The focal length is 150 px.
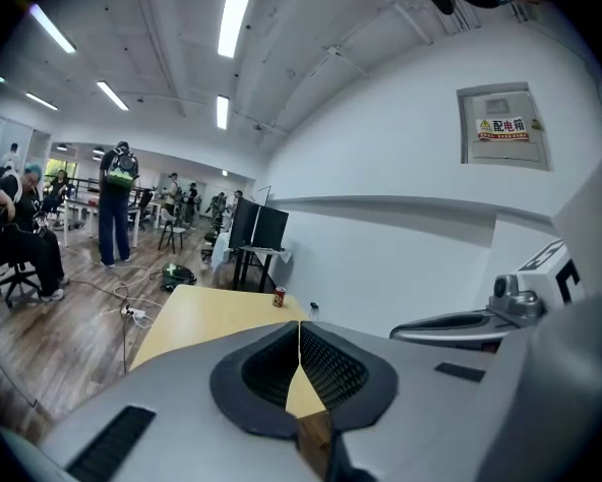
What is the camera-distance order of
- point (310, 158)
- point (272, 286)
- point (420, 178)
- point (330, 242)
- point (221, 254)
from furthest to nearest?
point (272, 286)
point (310, 158)
point (221, 254)
point (330, 242)
point (420, 178)

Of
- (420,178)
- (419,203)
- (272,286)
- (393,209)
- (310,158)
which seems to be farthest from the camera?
(272,286)

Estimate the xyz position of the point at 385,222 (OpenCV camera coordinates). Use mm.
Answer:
(618, -140, 1038)

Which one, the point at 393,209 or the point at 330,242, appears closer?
the point at 393,209

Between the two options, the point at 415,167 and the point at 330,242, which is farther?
the point at 330,242

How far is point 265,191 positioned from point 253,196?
172.6 cm

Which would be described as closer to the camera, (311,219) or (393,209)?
(393,209)

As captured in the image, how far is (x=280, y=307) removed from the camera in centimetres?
70.3

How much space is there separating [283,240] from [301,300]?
112.3 cm

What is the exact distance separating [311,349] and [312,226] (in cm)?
180.9

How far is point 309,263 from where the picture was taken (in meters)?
1.765

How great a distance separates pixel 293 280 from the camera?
2.000m

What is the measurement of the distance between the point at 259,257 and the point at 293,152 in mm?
2395

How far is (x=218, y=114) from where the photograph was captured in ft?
7.544

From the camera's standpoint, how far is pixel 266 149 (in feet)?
13.940

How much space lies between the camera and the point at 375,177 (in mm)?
994

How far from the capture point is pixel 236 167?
415.2 cm

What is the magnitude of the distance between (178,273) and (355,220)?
6.780 ft

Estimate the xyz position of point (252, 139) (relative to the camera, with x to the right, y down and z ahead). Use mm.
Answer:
(-1408, -3002, 3969)

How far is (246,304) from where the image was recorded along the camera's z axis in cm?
64.7

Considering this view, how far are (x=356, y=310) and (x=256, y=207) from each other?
1.401 metres

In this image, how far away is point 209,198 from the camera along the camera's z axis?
15.343ft

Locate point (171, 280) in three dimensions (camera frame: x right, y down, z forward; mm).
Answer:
(-1534, 456, 1459)
